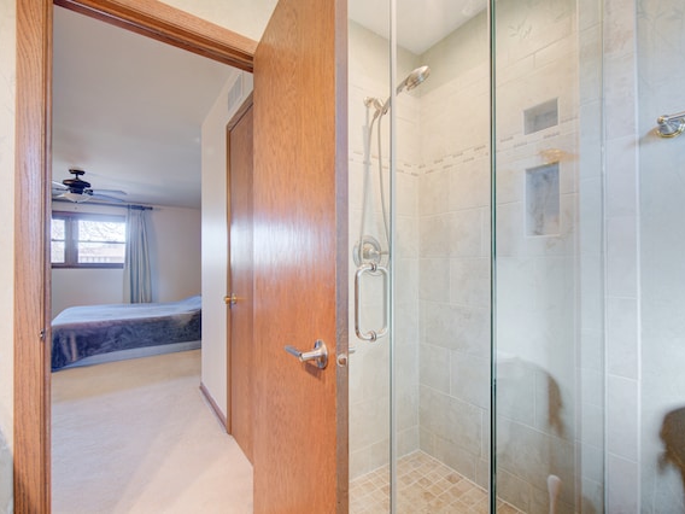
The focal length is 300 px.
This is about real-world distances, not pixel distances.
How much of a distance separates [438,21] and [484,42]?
269 millimetres

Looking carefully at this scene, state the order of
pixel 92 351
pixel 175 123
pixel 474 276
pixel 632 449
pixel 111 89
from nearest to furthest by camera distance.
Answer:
pixel 632 449, pixel 474 276, pixel 111 89, pixel 175 123, pixel 92 351

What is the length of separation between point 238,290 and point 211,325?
82 cm

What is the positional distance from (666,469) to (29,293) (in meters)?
2.19

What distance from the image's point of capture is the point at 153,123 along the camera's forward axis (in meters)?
2.76

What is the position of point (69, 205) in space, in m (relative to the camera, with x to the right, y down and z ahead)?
(-5.08, -0.95, 5.33)

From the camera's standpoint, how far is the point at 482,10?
146cm

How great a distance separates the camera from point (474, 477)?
1546mm

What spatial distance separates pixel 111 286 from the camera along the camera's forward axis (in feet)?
18.9

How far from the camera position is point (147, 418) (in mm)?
2332

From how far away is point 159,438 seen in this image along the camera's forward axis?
2.05 metres

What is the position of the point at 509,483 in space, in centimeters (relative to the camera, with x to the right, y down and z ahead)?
(72, 98, 131)

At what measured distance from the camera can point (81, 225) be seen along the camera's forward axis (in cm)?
549

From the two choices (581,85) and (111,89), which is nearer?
(581,85)

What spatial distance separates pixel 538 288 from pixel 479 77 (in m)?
1.09

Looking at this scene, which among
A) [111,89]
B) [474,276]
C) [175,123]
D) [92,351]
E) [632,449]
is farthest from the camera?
[92,351]

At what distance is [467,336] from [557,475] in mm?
634

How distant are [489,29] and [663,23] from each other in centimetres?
62

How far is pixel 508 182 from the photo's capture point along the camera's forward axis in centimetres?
138

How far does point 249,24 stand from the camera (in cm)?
135

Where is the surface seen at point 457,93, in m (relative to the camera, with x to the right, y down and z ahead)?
(0.60, -0.86, 1.58)

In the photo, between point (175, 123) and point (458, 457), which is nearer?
point (458, 457)

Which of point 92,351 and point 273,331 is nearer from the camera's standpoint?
point 273,331
